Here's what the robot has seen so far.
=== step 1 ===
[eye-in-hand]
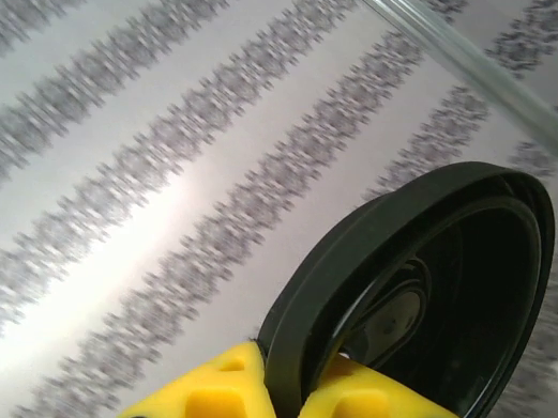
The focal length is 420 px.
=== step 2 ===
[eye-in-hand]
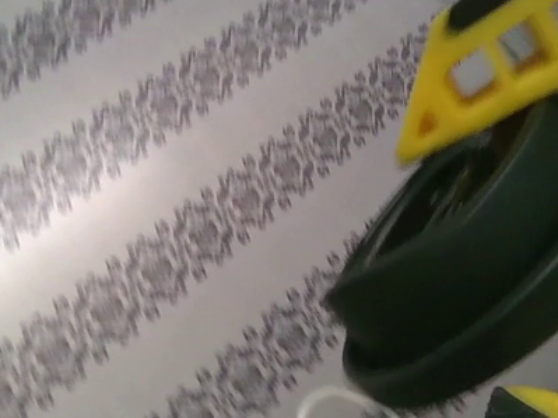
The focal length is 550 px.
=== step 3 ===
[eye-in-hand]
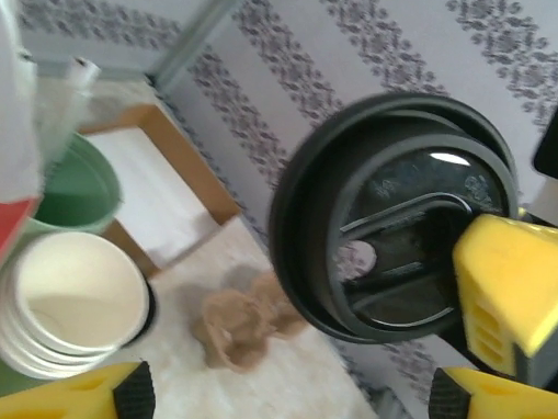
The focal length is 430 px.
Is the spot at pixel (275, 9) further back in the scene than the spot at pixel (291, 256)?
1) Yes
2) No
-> 1) Yes
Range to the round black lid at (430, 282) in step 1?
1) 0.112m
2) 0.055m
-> 1) 0.112m
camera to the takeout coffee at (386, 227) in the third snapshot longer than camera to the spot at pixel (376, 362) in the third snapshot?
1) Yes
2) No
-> 2) No
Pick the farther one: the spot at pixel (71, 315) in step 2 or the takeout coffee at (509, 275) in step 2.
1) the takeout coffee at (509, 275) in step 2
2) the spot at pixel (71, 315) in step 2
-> 2) the spot at pixel (71, 315) in step 2
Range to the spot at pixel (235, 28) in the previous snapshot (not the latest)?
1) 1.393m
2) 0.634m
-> 2) 0.634m
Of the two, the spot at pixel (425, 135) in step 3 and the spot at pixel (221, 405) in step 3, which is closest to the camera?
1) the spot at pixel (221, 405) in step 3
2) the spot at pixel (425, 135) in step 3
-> 2) the spot at pixel (425, 135) in step 3
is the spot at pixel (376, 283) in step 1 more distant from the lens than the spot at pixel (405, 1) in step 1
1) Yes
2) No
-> 2) No
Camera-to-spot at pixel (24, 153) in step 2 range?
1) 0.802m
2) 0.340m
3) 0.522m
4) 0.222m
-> 3) 0.522m
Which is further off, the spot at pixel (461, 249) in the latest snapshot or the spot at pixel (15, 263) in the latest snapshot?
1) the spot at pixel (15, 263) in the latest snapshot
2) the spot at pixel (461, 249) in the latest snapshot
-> 1) the spot at pixel (15, 263) in the latest snapshot
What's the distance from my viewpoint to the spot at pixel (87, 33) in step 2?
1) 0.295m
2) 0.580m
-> 2) 0.580m
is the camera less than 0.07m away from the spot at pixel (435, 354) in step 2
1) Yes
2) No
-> 2) No
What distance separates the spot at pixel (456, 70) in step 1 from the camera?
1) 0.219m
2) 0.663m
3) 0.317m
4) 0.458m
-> 2) 0.663m
